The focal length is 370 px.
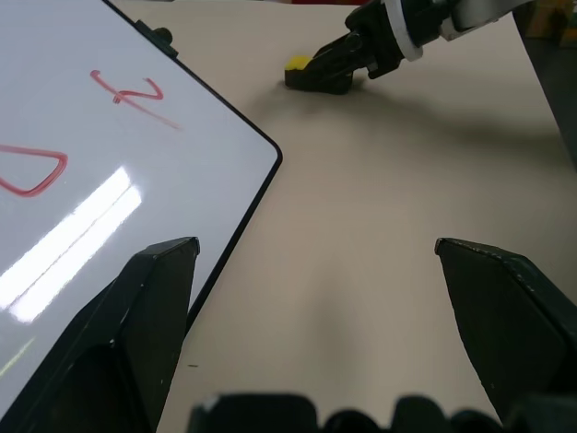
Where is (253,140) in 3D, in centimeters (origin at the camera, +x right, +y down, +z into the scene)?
(-2.6, -5.5, 26.5)

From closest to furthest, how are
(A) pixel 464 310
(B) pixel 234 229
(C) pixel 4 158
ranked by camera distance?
(A) pixel 464 310 → (C) pixel 4 158 → (B) pixel 234 229

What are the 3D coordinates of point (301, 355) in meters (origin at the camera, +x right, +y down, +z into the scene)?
(0.006, 0.064, 0.167)

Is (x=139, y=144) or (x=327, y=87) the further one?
(x=327, y=87)

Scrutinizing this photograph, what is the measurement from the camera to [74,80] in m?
0.192

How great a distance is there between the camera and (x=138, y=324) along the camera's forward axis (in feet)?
0.209

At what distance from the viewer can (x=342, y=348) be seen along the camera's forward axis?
16.9 cm

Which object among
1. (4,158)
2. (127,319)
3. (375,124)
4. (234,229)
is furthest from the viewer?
(375,124)

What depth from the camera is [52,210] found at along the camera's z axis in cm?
15.6

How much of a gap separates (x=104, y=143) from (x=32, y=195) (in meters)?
0.046

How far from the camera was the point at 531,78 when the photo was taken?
0.359m

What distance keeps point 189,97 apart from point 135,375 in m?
0.214

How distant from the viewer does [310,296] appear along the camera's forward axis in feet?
0.629

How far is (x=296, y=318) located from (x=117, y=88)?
163mm

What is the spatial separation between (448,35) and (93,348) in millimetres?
313

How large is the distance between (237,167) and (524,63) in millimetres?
346

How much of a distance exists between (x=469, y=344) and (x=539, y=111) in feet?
1.043

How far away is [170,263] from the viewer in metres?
0.082

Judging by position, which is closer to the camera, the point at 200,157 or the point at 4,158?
the point at 4,158

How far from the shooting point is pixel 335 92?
35.2 centimetres

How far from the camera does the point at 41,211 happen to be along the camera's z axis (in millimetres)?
153

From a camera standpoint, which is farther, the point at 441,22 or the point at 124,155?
the point at 441,22

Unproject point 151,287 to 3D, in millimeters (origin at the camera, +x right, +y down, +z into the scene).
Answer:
(-26, 14, 69)
